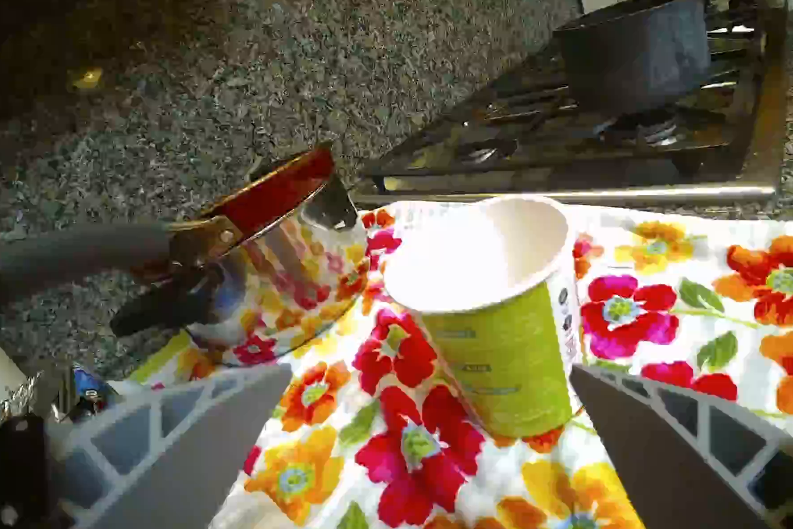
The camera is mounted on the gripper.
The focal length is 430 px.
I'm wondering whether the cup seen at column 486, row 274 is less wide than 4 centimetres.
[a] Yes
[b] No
b

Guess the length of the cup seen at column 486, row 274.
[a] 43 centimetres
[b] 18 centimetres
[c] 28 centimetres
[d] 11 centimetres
d

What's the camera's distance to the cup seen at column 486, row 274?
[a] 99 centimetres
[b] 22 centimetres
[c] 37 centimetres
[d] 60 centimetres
b

